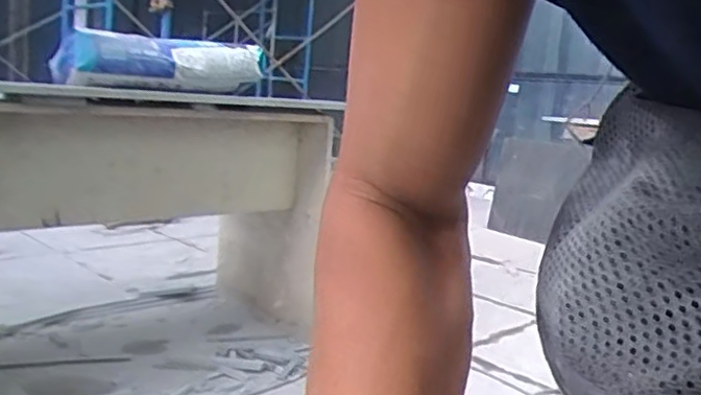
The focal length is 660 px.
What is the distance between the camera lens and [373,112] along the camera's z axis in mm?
302

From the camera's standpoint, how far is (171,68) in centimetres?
150.3

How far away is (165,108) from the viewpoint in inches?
63.62

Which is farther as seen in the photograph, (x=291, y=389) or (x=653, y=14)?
(x=291, y=389)

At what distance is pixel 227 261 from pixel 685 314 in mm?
2257

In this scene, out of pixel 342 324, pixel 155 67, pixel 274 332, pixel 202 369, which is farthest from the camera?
pixel 274 332

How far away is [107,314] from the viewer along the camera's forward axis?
2310mm

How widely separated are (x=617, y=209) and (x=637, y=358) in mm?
58

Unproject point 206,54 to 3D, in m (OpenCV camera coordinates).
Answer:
(-0.349, -0.344, 1.598)

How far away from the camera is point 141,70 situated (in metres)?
1.48

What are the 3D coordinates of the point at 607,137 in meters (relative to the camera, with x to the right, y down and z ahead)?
(0.110, -0.026, 0.284)

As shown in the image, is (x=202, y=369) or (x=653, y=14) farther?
(x=202, y=369)

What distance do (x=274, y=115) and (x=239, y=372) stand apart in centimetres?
72.2

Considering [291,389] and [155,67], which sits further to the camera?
[291,389]

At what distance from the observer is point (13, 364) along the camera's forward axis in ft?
6.31

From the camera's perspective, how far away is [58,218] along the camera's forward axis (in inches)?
66.45

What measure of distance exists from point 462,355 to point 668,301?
0.17 meters

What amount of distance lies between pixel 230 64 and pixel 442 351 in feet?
4.70

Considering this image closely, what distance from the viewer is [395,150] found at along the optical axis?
30.2cm

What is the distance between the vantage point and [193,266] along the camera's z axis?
2868 millimetres

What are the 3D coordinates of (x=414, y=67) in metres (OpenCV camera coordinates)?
(0.027, -0.054, 0.276)

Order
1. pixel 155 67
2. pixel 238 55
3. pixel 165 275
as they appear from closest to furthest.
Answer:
pixel 155 67 → pixel 238 55 → pixel 165 275

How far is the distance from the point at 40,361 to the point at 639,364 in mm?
2085
